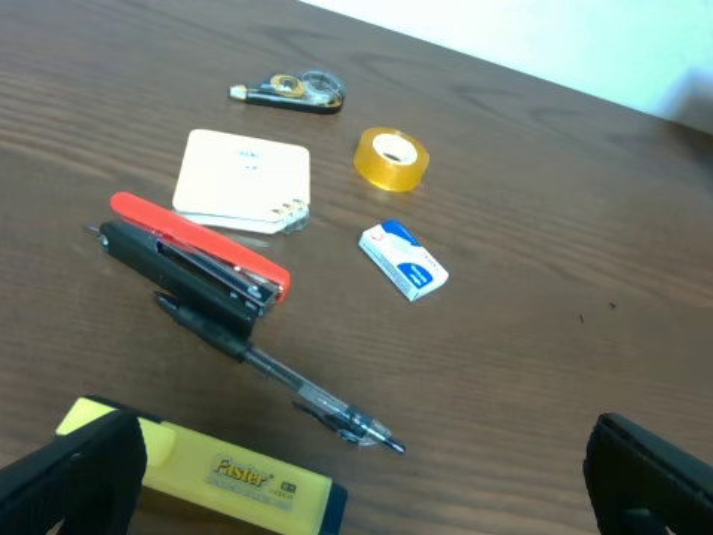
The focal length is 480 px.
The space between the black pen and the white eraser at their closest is 8.3 cm.
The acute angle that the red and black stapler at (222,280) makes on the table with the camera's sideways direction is 26°.
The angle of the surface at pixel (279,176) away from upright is 89°.
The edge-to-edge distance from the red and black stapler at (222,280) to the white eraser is 6.2 cm.
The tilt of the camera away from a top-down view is 44°.
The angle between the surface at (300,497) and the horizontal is 4°.
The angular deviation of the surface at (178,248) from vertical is 79°.
